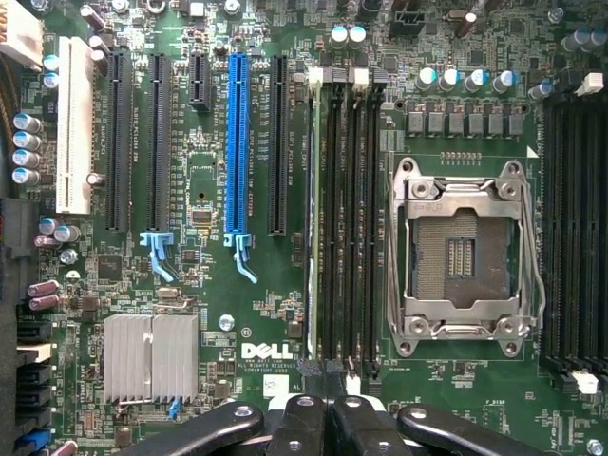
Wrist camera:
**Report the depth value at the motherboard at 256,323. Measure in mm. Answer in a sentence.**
Measured from the camera, the motherboard at 256,323 is 195 mm away.

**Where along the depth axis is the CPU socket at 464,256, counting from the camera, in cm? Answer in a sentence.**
Along the camera's viewing axis, the CPU socket at 464,256 is 19.4 cm out.

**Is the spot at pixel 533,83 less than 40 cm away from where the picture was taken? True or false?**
true

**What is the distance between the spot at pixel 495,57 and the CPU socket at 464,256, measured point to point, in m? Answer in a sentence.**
A string stretched from the spot at pixel 495,57 to the CPU socket at 464,256 would measure 0.107 m.

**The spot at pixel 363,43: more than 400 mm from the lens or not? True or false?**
false

